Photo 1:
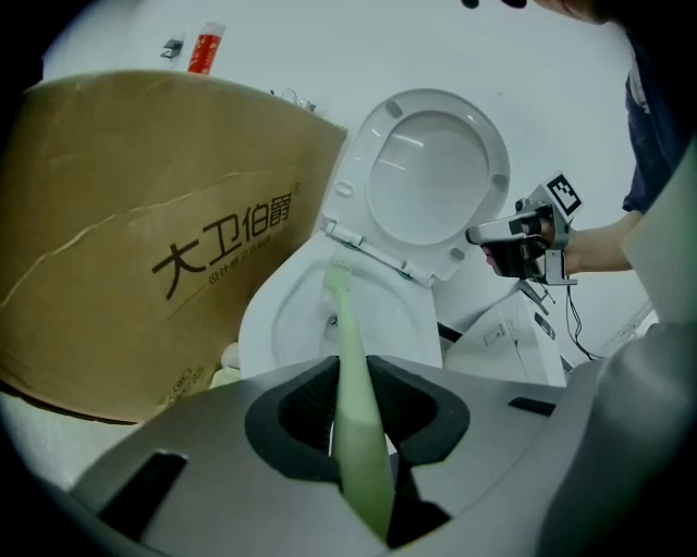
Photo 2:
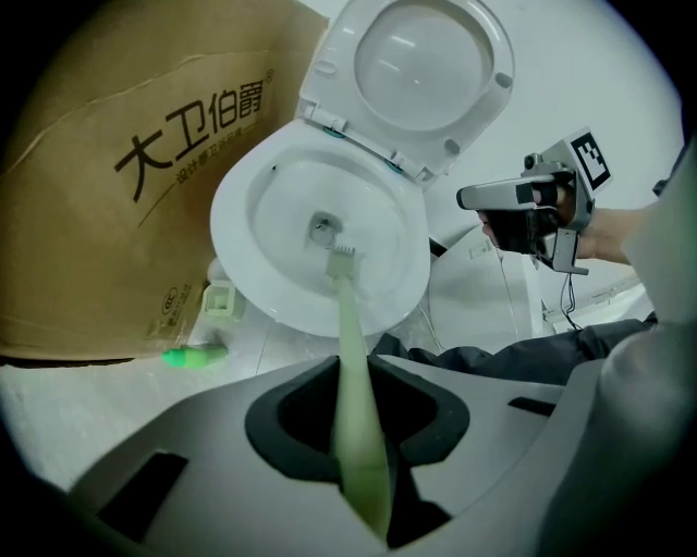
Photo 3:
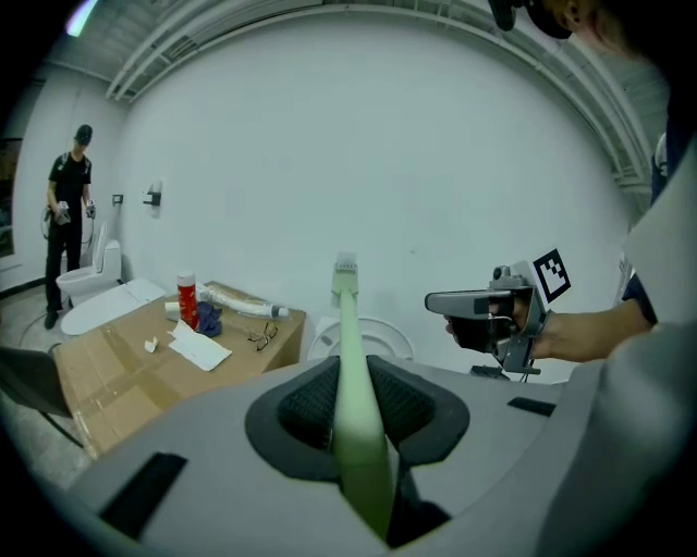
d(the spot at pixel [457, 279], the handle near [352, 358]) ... 720 millimetres
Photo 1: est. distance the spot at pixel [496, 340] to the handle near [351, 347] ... 740 millimetres
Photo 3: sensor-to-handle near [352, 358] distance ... 102 millimetres
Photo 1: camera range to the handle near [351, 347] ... 103 millimetres
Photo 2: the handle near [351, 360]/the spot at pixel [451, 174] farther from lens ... the spot at pixel [451, 174]
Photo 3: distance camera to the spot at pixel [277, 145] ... 578 millimetres
